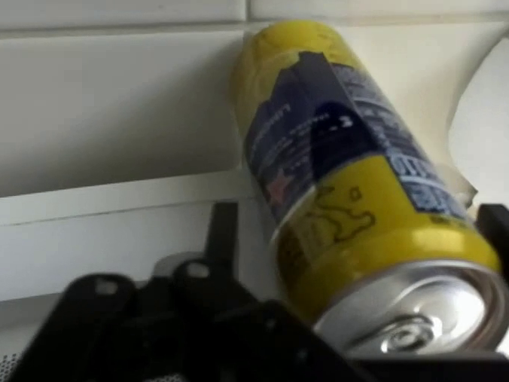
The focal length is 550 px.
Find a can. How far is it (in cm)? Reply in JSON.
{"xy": [386, 258], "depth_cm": 12.1}
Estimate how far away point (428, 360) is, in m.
0.10
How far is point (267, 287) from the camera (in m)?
0.20
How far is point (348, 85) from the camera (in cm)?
17.4
